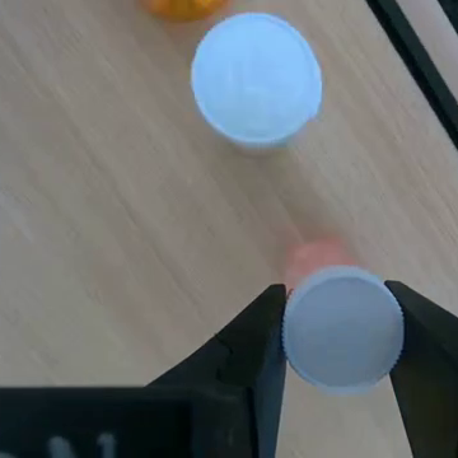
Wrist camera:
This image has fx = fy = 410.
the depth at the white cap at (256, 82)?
8.5 centimeters.
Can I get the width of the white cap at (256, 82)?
2.6 centimeters.
